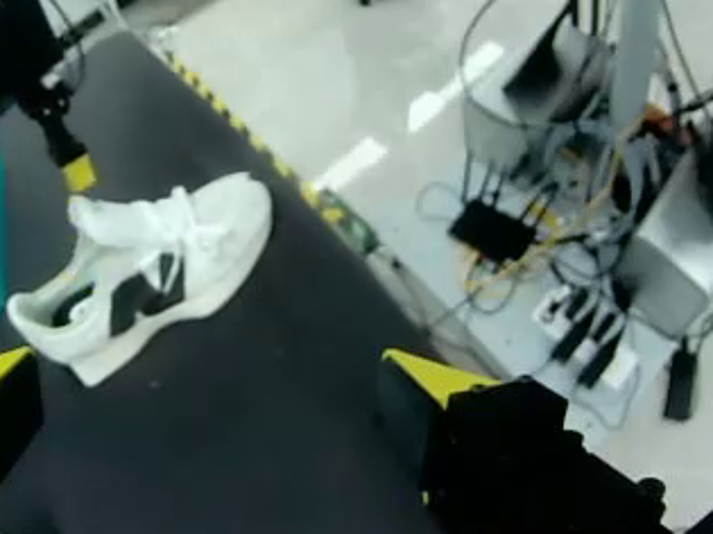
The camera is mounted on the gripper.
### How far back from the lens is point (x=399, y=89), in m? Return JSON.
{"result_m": 1.653}

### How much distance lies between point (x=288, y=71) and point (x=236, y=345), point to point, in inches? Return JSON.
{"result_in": 66.0}

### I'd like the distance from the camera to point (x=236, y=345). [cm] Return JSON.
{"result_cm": 44.5}

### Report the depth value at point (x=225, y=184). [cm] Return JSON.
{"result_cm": 47.7}

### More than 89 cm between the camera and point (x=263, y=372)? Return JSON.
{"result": false}

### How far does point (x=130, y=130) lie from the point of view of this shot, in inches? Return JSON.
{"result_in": 26.1}

